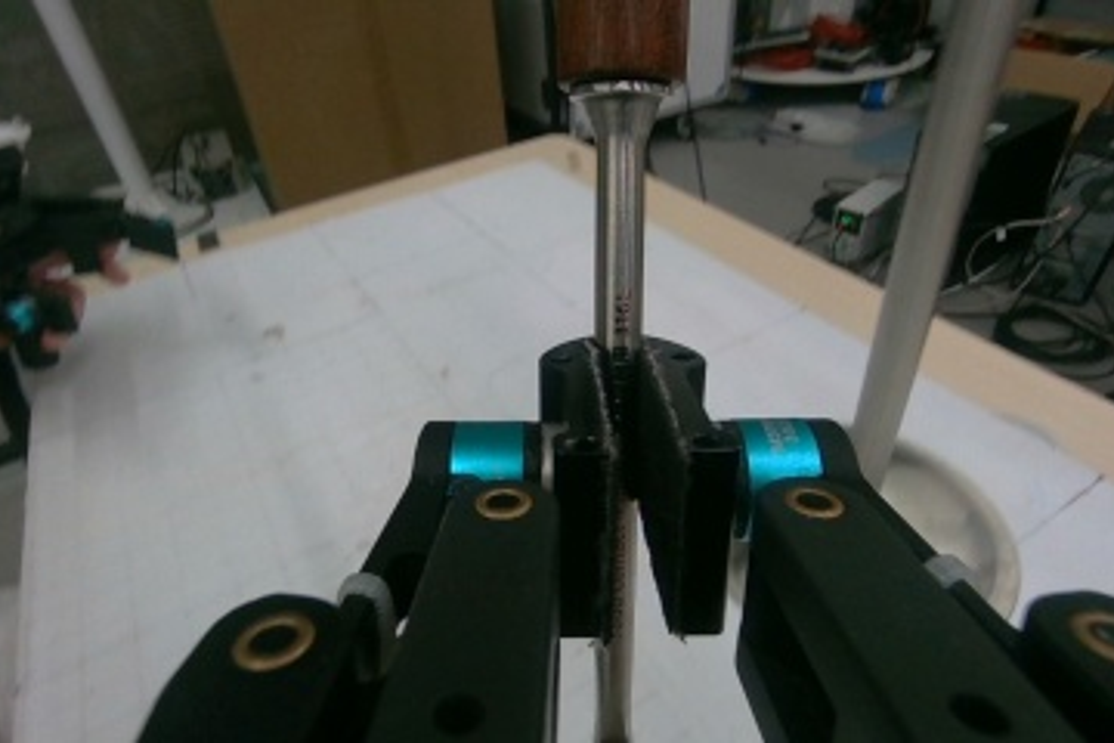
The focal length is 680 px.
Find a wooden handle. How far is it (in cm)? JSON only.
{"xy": [617, 35], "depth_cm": 8.9}
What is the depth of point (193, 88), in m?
2.33
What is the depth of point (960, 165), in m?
0.21
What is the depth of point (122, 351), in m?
0.52
